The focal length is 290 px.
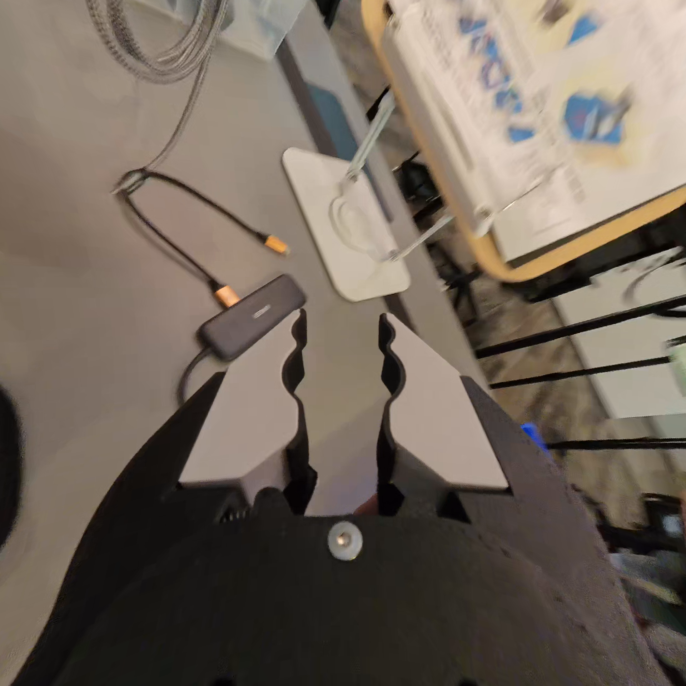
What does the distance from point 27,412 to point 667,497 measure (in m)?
3.357

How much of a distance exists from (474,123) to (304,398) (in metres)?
0.312

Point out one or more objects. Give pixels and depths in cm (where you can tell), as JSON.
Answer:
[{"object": "dark grey hub", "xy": [252, 315], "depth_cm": 27.9}, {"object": "orange-ended black cable", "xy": [226, 295]}]

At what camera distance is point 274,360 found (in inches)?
3.87

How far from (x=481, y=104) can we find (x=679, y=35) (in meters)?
0.212

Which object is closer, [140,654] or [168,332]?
[140,654]

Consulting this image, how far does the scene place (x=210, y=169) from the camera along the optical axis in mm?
307

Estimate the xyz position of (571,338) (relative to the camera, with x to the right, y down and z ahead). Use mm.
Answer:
(3057, -65, 3856)

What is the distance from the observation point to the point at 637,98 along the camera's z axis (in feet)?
0.906

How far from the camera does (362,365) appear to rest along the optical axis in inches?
14.17

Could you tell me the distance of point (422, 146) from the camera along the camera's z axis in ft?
0.951

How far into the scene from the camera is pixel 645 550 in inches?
69.85

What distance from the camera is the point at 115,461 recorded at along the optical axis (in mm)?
193

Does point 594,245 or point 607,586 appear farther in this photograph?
point 594,245

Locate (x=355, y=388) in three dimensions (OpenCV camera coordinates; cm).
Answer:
(1.5, 5.4, 34.1)

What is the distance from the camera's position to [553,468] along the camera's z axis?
2.59 inches

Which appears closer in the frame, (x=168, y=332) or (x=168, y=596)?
(x=168, y=596)

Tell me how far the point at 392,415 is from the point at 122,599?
0.201 feet
